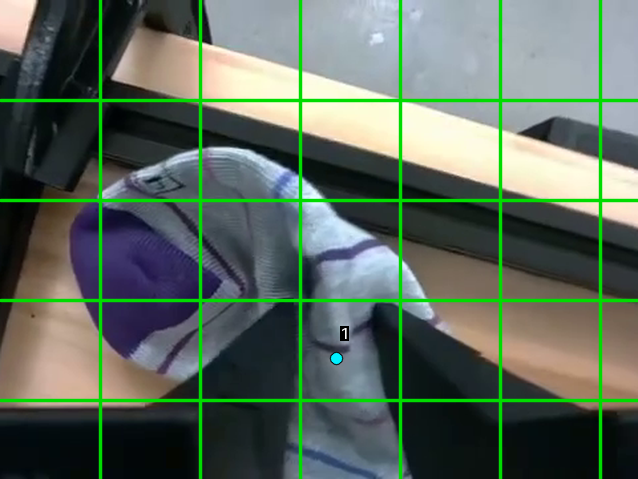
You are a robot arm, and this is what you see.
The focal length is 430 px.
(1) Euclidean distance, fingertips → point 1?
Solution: ~1.0 cm.
